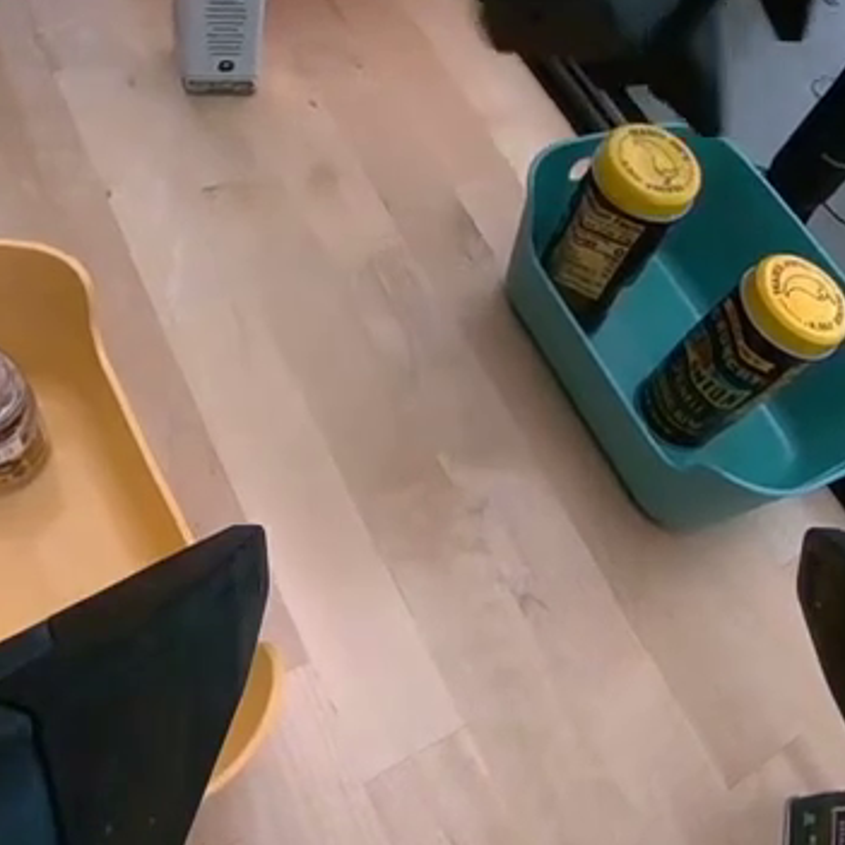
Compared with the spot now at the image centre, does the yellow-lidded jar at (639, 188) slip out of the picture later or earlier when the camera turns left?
earlier
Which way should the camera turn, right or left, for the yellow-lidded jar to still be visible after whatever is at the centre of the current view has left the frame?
right
